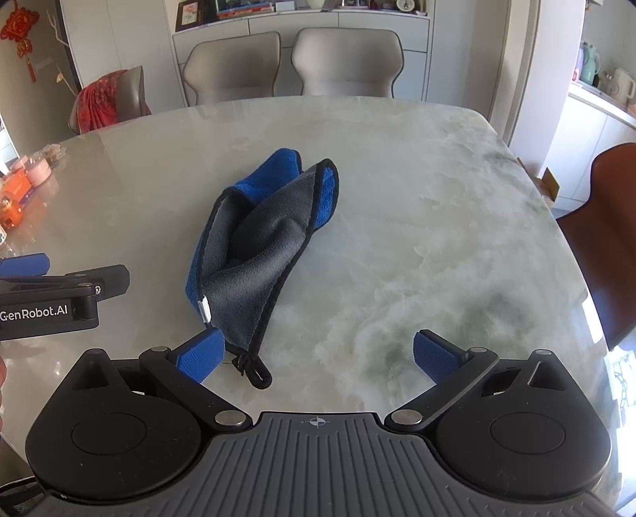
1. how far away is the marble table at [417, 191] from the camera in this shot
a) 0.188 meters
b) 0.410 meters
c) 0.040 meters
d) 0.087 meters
b) 0.410 meters
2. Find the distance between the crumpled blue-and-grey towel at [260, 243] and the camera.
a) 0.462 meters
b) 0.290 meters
b) 0.290 meters
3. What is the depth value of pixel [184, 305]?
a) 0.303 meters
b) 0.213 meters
a) 0.303 meters
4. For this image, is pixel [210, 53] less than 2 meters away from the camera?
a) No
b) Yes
b) Yes
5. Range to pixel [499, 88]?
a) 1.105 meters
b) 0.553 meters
a) 1.105 meters
